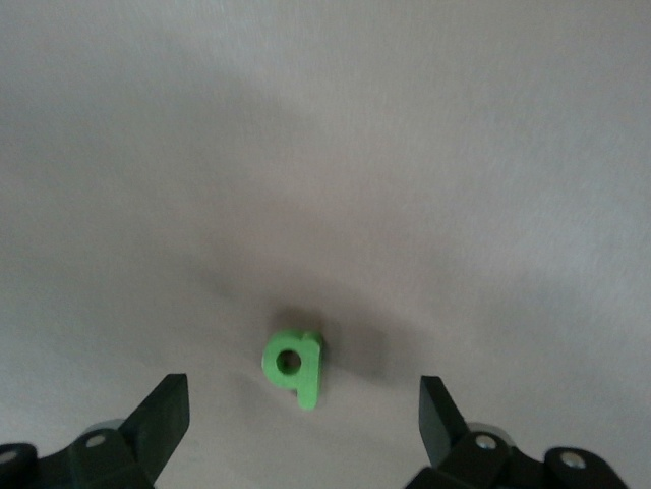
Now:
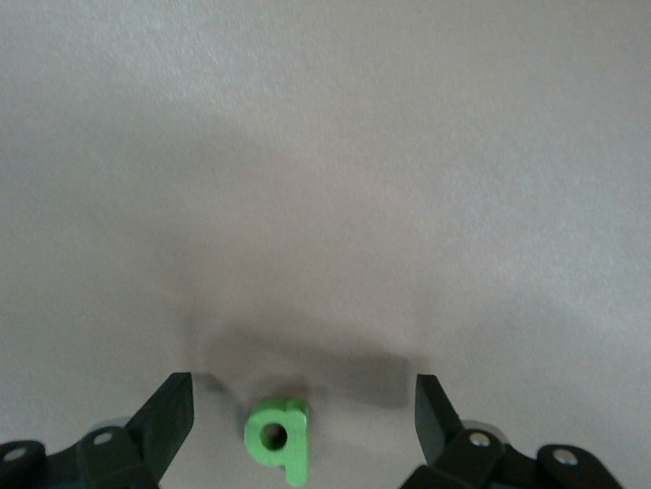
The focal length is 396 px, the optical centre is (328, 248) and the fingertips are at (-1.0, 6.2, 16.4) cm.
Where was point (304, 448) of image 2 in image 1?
[316, 376]
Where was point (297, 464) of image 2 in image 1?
[308, 389]
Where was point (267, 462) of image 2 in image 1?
[281, 385]
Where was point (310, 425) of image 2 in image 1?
[323, 356]
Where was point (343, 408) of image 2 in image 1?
[355, 348]
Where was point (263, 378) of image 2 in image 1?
[283, 309]
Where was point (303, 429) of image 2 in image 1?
[316, 358]
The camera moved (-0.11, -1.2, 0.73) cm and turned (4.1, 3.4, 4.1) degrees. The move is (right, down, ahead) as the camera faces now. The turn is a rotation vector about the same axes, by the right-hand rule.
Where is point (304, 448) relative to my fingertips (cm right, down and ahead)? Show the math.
In image 1: (316, 376)
Lens distortion: small
Without the rotation = (316, 376) rotated by (-4.1, -3.4, -4.1) degrees = (302, 410)
Disparity in y = 410 − 448 = -38 px
Pixels from centre = 410 − 248 = 162 px
Depth = (focal length × move down − pixels from centre × move ahead) ÷ disparity = (396 × (-1.2) − 162 × 0.73) ÷ (-38) = (-475.2 − 118.26) ÷ (-38) = -593.46 ÷ (-38) = 15.6 cm
Right of the camera = (x − centre x) × depth ÷ focal length = (304 − 328) × 15.6 ÷ 396 = -0.9 cm
Down from the camera = (y − centre y) × depth ÷ focal length = (448 − 248) × 15.6 ÷ 396 = 7.9 cm
From the fingertips = (right, down, depth) − fingertips = (-0.9, 7.9, 15.6) − (-1.0, 6.2, 16.4) = (0.1, 1.7, -0.8) cm
Is that point where the fingertips would close? maybe
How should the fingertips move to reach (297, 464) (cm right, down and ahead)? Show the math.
In image 1: (308, 389)
Lens distortion: small
Without the rotation = (308, 389) rotated by (-4.1, -3.4, -4.1) degrees = (295, 424)
Disparity in y = 424 − 464 = -40 px
Pixels from centre = 424 − 248 = 176 px
Depth = (focal length × move down − pixels from centre × move ahead) ÷ disparity = (396 × (-1.2) − 176 × 0.73) ÷ (-40) = (-475.2 − 128.48) ÷ (-40) = -603.68 ÷ (-40) = 15.1 cm
Right of the camera = (x − centre x) × depth ÷ focal length = (297 − 328) × 15.1 ÷ 396 = -1.2 cm
Down from the camera = (y − centre y) × depth ÷ focal length = (464 − 248) × 15.1 ÷ 396 = 8.2 cm
From the fingertips = (right, down, depth) − fingertips = (-1.2, 8.2, 15.1) − (-1.0, 6.2, 16.4) = (-0.2, 2.0, -1.3) cm
Is that point where the fingertips would close? no
